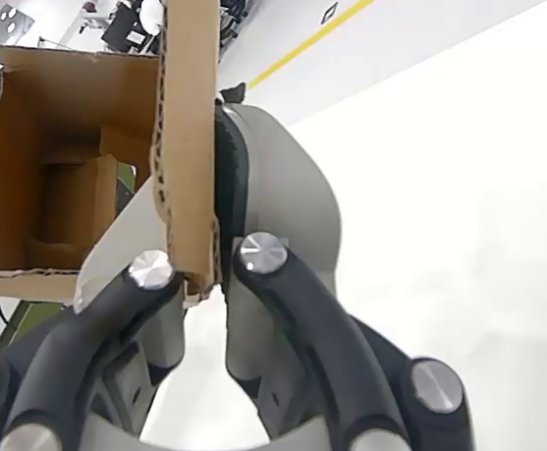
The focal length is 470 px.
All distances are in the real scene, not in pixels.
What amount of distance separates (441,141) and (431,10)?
1.455 metres

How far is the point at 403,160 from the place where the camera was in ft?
1.498

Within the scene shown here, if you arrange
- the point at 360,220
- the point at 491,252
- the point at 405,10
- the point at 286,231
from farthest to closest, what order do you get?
1. the point at 405,10
2. the point at 360,220
3. the point at 491,252
4. the point at 286,231

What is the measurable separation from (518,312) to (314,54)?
2.190m

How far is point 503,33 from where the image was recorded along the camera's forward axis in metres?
0.411

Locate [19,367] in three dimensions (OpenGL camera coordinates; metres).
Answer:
(-0.042, -0.023, -0.077)

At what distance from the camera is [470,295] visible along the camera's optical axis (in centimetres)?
34.3

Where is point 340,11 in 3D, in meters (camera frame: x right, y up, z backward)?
(0.336, 1.078, -2.279)

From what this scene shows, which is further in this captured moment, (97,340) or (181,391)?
(181,391)

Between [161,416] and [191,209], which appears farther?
[161,416]

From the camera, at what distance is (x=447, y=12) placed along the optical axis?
1555mm

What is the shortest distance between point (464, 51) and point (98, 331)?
46.2 cm

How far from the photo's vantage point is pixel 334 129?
0.589 m

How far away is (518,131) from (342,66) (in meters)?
1.755

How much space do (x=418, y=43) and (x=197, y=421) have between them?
4.850ft

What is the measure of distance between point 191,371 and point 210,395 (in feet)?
0.223

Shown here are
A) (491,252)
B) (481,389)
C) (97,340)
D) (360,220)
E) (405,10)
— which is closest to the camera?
(97,340)

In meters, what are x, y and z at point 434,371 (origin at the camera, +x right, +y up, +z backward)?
(0.024, -0.022, -0.079)

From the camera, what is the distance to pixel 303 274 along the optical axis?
3.46 inches

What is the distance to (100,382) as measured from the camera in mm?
75

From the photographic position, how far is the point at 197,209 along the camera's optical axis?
0.092m

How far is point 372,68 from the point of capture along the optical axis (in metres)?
1.795

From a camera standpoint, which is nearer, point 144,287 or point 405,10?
point 144,287
